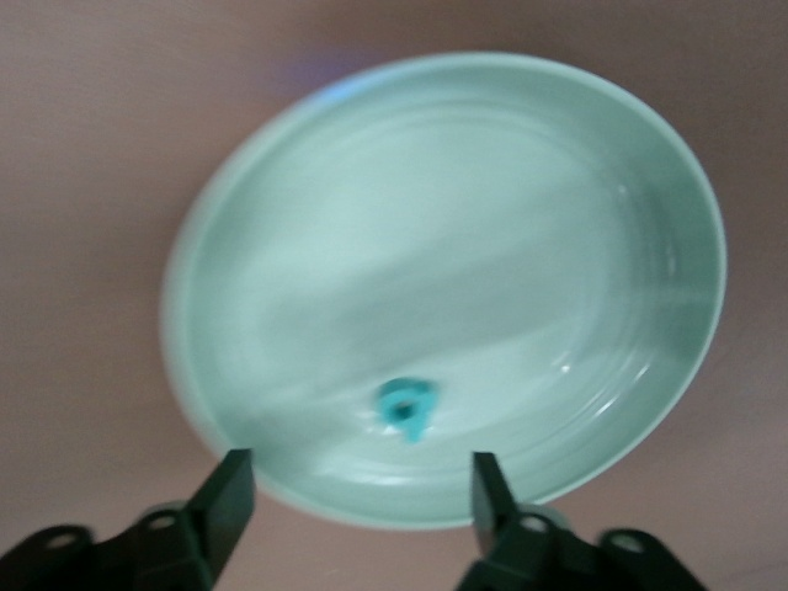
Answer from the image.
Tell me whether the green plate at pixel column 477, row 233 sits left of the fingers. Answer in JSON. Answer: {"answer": false}
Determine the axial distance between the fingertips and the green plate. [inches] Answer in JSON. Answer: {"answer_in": 0.7}
